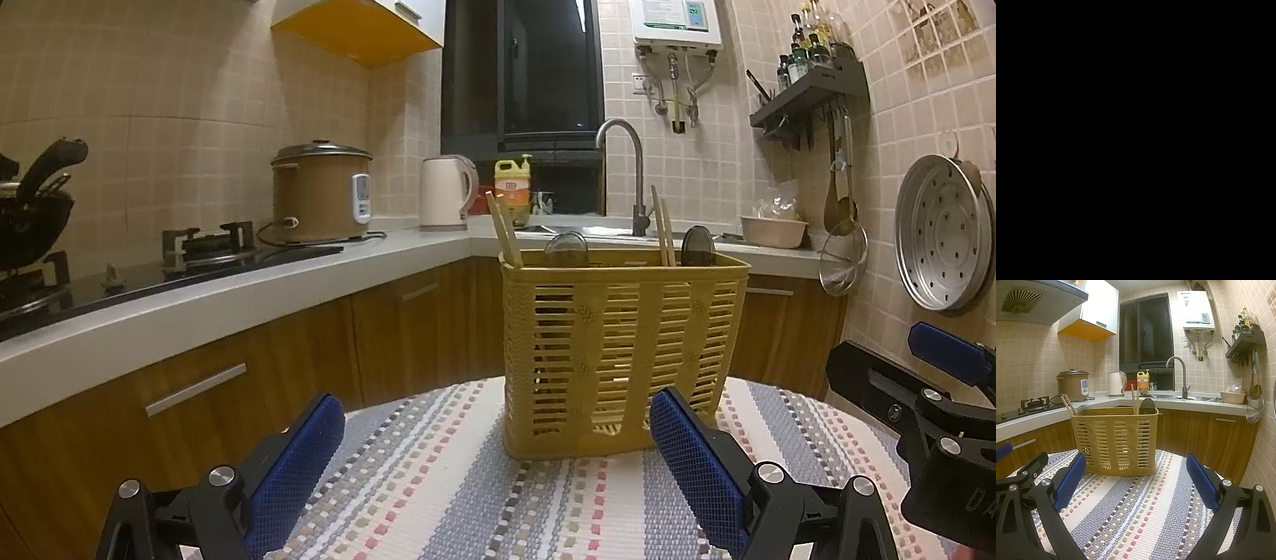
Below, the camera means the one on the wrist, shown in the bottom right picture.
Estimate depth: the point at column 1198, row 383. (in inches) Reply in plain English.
The camera sees the point at column 1198, row 383 at a depth of 49 inches.
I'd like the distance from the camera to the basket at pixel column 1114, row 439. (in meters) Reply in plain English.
Along the camera's viewing axis, the basket at pixel column 1114, row 439 is 0.27 meters out.
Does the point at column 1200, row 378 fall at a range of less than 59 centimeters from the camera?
No
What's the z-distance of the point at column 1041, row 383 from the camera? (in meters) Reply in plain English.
The point at column 1041, row 383 sits 0.92 meters from the camera.
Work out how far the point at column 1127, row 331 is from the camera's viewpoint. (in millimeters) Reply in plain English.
Relative to the camera, the point at column 1127, row 331 sits at a depth of 1523 millimeters.
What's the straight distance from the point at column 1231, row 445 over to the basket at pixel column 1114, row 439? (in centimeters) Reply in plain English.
The point at column 1231, row 445 and the basket at pixel column 1114, row 439 sit about 84 centimeters from each other.
